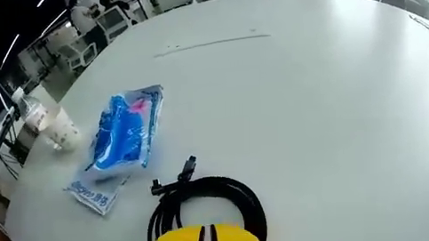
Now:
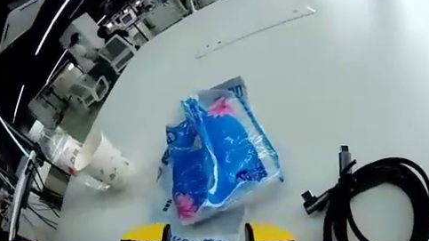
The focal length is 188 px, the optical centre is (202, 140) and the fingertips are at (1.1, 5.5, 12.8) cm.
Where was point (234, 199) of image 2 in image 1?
[112, 170]
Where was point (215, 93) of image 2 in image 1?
[137, 94]
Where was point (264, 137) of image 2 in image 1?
[149, 135]
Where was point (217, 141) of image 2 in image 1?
[124, 130]
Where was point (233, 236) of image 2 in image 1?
[111, 195]
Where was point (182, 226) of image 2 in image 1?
[88, 181]
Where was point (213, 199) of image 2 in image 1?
[100, 166]
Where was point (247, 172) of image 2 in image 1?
[130, 155]
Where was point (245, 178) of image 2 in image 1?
[126, 159]
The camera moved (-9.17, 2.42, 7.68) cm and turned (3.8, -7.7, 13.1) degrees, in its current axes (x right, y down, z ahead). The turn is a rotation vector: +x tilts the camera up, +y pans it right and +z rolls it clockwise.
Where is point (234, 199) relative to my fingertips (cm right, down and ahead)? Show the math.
Match in image 1: (112, 170)
Lens distortion: too large to triangulate
Depth by eye: about 14.3 cm
Right of the camera: about 2.6 cm
Down from the camera: about 4.7 cm
From the fingertips = (right, down, depth) - fingertips = (2.6, 4.7, 14.3) - (1.1, 5.5, 12.8) = (1.5, -0.8, 1.5) cm
Between the fingers? no
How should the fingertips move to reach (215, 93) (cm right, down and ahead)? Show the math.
Match in image 1: (137, 94)
Lens distortion: small
Corrected for the turn = (137, 94) rotated by (-3.8, 7.7, -13.1) degrees = (158, 121)
Parallax in x = 158 - 215 = -57 px
Pixels from centre = 158 - 202 = -44 px
Depth = (focal length * move right - pixels from centre * move ahead) / parallax = (188 * (-9.17) - (-44) * 7.68) / (-57) = (-1723.96 - (-337.92)) / (-57) = -1386.04 / (-57) = 24.3 cm
Right of the camera = (x - centre x) * depth / focal length = (215 - 202) * 24.3 / 188 = 1.7 cm
Down from the camera = (y - centre y) * depth / focal length = (93 - 140) * 24.3 / 188 = -6.1 cm
From the fingertips = (right, down, depth) - fingertips = (1.7, -6.1, 24.3) - (1.1, 5.5, 12.8) = (0.6, -11.6, 11.5) cm
Between the fingers? no
